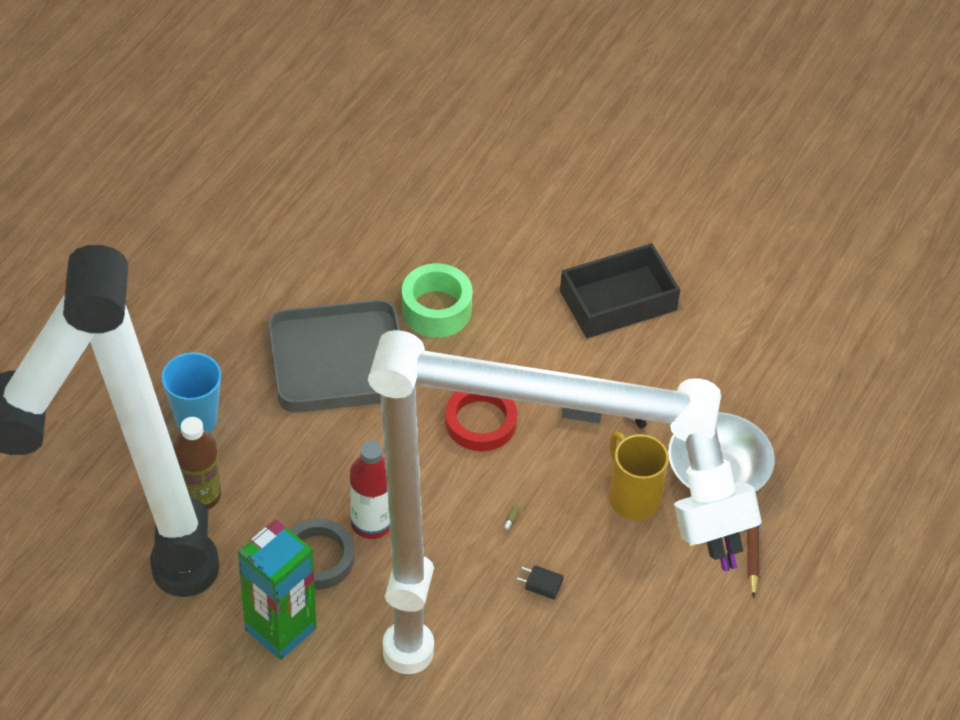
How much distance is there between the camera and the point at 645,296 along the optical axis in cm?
347.9

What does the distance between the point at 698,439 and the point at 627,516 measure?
1.779ft

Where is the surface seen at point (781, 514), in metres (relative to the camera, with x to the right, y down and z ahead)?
(0.438, 0.224, 3.242)

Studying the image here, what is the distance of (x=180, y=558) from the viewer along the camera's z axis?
3055 millimetres

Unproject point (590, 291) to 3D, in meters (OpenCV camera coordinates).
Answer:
(0.172, -0.107, 3.481)

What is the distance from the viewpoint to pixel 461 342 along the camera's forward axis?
11.205 ft

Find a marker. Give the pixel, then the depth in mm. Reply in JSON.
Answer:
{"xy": [753, 557], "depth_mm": 3176}

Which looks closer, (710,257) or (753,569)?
(753,569)

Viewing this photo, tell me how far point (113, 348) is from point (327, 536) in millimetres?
601

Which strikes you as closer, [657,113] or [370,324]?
[370,324]

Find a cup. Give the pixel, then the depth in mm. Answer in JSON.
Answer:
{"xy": [193, 388], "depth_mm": 3297}

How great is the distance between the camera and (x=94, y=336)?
2.685 m

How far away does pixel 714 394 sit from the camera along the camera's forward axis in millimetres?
2705

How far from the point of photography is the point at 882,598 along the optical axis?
10.371ft

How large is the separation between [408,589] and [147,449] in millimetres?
382

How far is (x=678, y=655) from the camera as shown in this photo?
3.093 meters

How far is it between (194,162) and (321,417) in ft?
1.819

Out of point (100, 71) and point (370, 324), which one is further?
point (100, 71)

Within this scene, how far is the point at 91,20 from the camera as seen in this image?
3.813 metres
